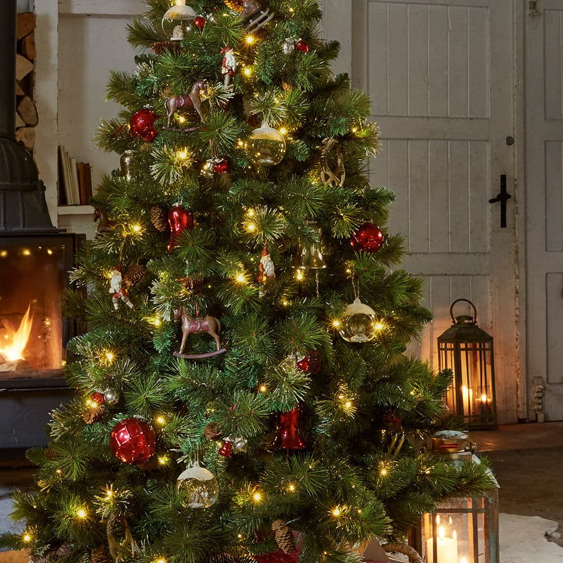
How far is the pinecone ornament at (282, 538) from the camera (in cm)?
230.1
